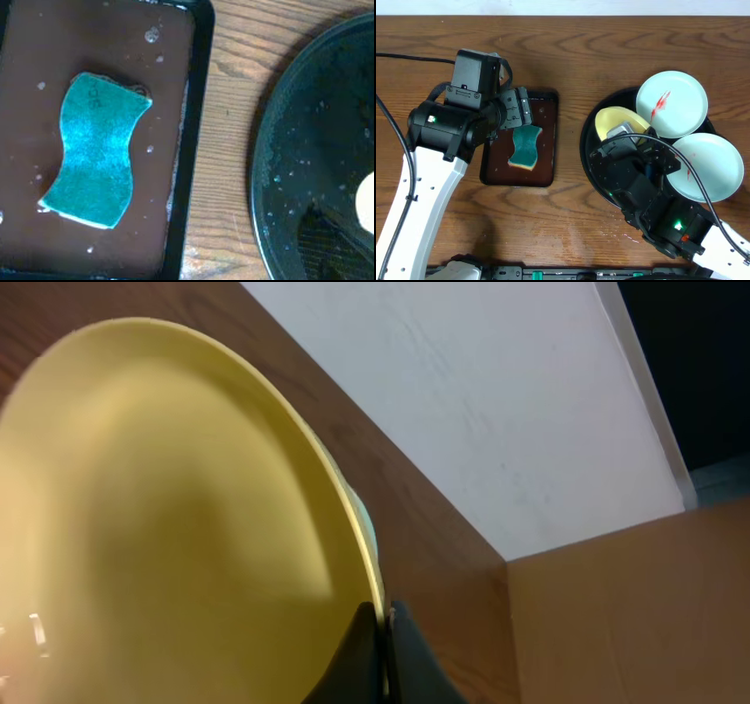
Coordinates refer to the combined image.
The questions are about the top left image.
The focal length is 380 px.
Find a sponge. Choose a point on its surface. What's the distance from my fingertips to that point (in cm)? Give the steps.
Where the fingertips would meet: at (142, 220), depth: about 9.5 cm
Sponge: at (96, 148), depth: about 32.0 cm
Ahead = object depth - fingertip depth = 32.0 - 9.5 = 22.5 cm
Right of the fingertips: about -4.2 cm
Down from the fingertips: about 1.9 cm
Straight-line distance = sqrt(ahead^2 + right^2 + down^2) = sqrt(22.5^2 + (-4.2)^2 + 1.9^2) = 23.0 cm
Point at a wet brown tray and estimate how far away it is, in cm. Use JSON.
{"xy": [24, 51], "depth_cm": 33.9}
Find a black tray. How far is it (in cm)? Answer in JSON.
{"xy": [297, 145], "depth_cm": 38.1}
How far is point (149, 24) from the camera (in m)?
0.365
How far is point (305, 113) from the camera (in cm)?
38.6
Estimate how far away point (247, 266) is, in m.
0.366
